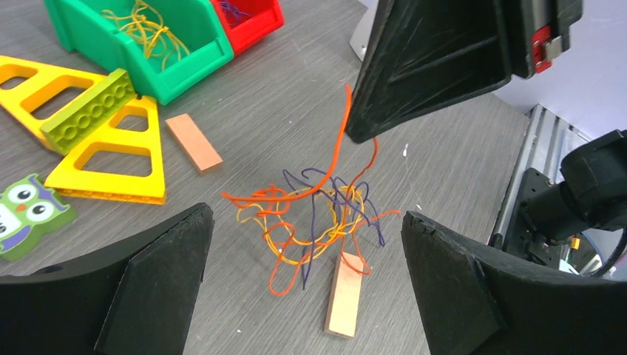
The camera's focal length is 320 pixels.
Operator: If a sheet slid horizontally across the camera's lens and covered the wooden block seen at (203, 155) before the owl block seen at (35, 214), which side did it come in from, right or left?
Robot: Right
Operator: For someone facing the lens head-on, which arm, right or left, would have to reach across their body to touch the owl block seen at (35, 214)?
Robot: Left
